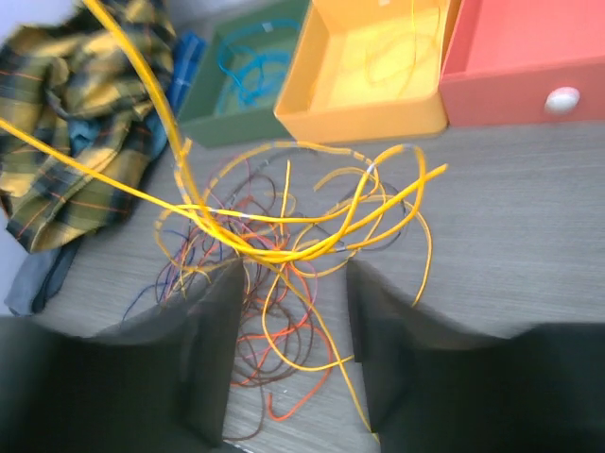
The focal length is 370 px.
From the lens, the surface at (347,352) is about 32cm away.
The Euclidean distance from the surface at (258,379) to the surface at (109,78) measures 50cm.
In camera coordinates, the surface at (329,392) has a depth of 31cm.
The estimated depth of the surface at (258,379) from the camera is 35cm.
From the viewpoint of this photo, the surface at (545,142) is 32cm away.
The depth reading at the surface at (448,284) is 31cm.
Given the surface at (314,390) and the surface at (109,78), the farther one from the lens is the surface at (109,78).
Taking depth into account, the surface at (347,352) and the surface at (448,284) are 10cm apart.
